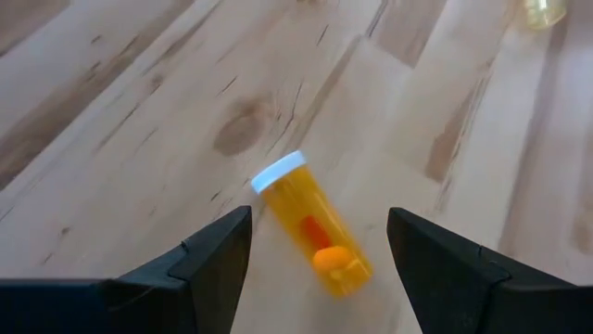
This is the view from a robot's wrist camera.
Along its longest axis, the orange white-capped bottle at pixel (287, 186) measures 7 cm.
The distance from the camera to the orange white-capped bottle at pixel (287, 186) is 13 cm.
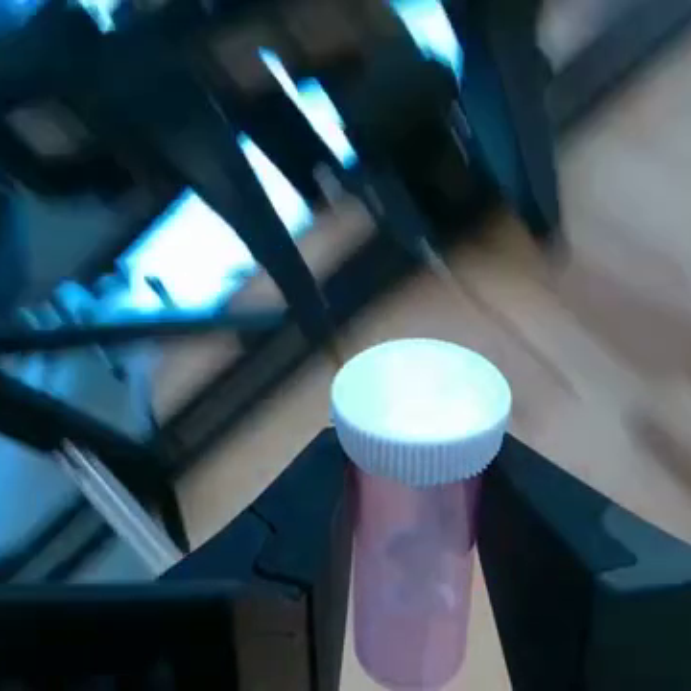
The distance from the camera to the white ribbed cap at pixel (417, 390) is 9 cm.
